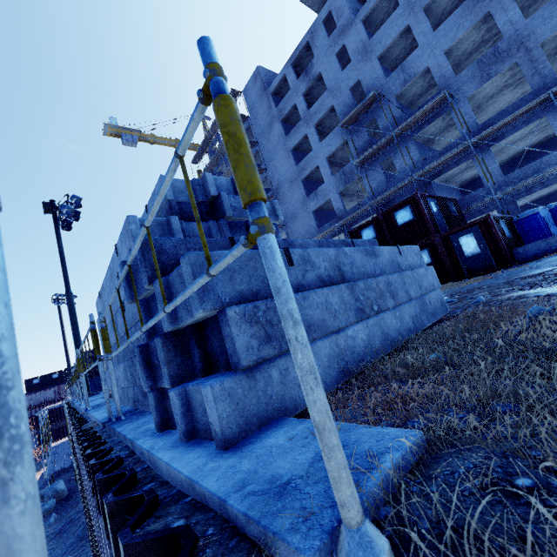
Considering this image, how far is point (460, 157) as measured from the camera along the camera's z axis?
20109 millimetres

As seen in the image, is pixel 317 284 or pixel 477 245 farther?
pixel 477 245

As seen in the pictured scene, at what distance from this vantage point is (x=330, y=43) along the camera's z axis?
2700 centimetres

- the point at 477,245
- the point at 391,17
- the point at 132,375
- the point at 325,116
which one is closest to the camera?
the point at 132,375

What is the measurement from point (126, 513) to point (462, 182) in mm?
32137

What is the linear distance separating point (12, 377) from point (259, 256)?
181 centimetres

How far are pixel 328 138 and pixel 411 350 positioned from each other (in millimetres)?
30340

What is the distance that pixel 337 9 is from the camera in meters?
26.0

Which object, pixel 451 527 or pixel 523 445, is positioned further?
pixel 523 445

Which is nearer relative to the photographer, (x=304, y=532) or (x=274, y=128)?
(x=304, y=532)

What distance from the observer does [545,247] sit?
11859 mm

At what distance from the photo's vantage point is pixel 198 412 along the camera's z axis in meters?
1.71

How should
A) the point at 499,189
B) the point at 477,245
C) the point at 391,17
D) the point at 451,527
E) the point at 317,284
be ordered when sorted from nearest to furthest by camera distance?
the point at 451,527
the point at 317,284
the point at 477,245
the point at 499,189
the point at 391,17

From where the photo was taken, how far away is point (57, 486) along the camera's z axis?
2016cm

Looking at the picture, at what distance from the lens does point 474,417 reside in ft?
3.27

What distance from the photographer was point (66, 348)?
31312mm

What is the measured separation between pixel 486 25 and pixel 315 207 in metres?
18.4

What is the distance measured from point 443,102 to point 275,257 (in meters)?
26.1

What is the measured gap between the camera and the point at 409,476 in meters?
0.85

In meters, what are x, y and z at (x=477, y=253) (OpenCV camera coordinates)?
(9.57, -1.19, 13.40)

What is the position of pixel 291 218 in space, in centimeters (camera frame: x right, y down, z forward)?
(155, -730, 3412)

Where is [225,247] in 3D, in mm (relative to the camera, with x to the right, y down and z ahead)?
(-504, -296, 2664)

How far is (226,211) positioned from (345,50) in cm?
3269
